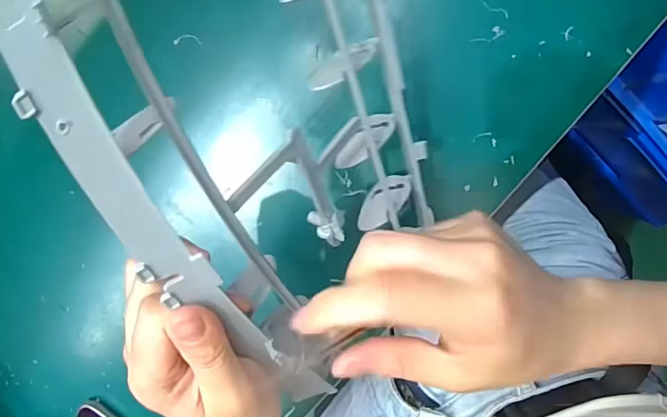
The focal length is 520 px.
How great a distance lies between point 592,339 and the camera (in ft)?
0.70

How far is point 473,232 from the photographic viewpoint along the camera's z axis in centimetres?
20.7

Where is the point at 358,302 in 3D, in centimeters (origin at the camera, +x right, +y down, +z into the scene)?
(0.9, 3.4, 18.6)

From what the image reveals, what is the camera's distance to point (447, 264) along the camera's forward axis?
18.8 cm

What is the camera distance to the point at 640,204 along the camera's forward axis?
0.83 meters

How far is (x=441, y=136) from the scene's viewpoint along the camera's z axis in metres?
0.35

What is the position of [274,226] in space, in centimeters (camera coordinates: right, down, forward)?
(-4.2, 1.2, 36.4)

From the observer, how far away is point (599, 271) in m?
0.39

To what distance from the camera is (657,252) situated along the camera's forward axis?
118.9 centimetres

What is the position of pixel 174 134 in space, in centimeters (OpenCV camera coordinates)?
(-5.4, -2.4, 16.8)

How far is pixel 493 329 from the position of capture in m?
0.18

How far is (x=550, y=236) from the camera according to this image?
40.1 cm
